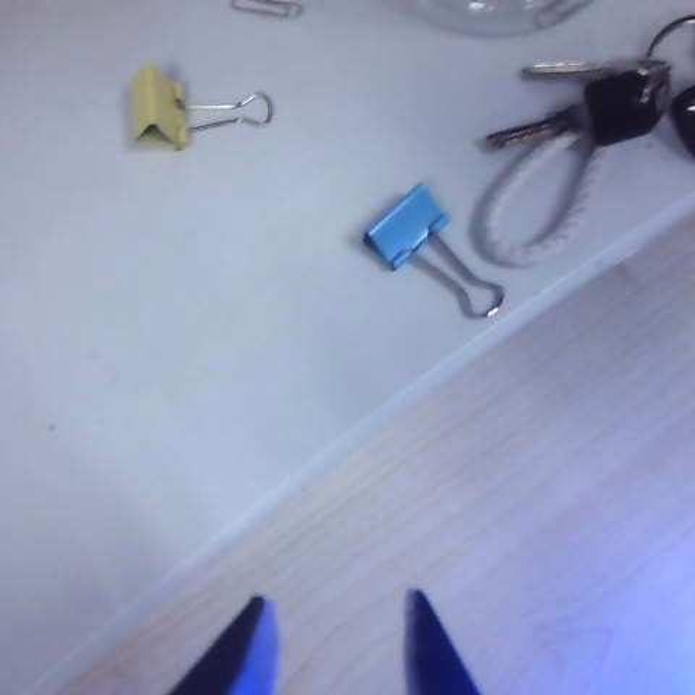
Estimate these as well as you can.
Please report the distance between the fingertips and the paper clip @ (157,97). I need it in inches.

approx. 8 inches

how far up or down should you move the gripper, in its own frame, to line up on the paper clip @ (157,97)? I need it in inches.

up by 2 inches

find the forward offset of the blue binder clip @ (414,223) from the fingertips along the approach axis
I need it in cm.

approx. 14 centimeters

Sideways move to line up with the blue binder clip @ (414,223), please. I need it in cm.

right by 1 centimeter

